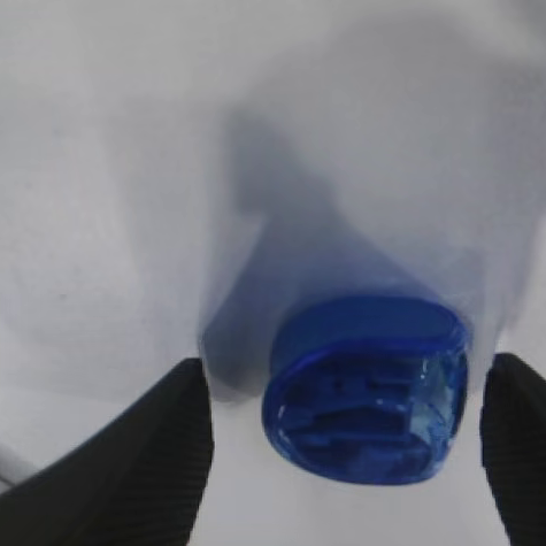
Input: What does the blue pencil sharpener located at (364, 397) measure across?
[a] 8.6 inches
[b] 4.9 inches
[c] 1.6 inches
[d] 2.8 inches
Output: [c]
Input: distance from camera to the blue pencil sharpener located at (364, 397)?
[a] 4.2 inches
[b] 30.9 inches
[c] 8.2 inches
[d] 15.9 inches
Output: [a]
